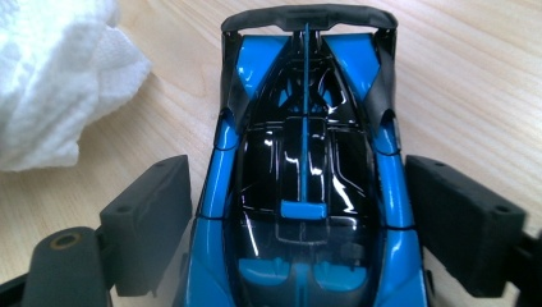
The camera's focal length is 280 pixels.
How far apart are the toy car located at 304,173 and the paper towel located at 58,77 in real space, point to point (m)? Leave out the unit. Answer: 0.093
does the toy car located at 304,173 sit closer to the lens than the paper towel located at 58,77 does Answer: Yes
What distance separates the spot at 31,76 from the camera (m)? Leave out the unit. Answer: 0.091
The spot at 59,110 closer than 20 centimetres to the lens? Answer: Yes
